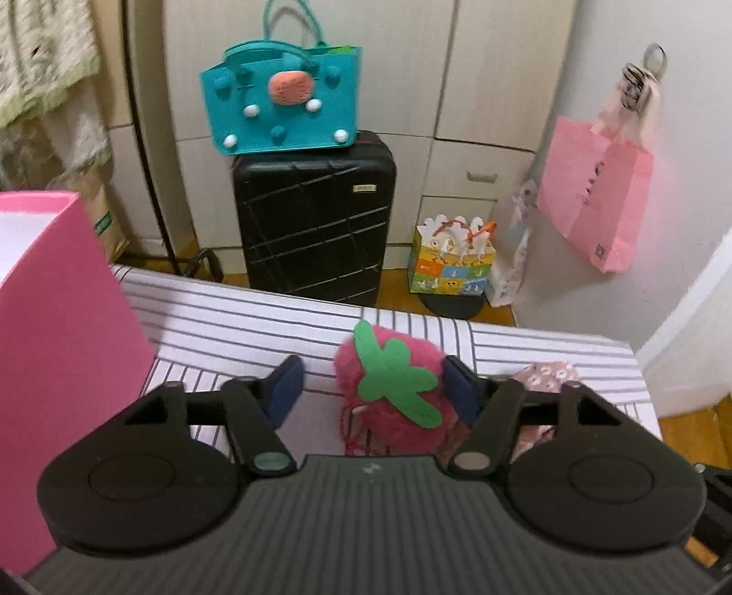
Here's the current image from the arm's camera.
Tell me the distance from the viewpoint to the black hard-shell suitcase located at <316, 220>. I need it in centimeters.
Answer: About 72.1 cm.
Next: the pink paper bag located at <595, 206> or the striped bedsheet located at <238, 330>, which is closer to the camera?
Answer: The striped bedsheet.
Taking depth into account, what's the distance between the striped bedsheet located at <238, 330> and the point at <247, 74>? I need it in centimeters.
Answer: About 53.9 cm.
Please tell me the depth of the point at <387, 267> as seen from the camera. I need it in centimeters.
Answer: About 118.2 cm.
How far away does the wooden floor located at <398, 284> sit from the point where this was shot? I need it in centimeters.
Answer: About 114.9 cm.
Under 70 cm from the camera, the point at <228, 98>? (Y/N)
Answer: Y.
